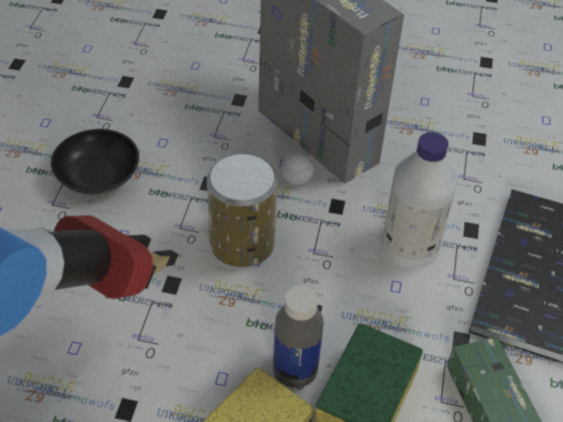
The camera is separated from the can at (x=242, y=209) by 914 millimeters.
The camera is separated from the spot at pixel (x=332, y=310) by 957 millimeters.
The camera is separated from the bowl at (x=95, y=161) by 1087 millimeters.
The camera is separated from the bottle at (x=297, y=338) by 830 millimeters.
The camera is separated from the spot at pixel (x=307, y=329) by 827 millimeters.
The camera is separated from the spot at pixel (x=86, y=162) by 1085 millimeters.
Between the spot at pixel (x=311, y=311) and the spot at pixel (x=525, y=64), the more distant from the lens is the spot at pixel (x=525, y=64).
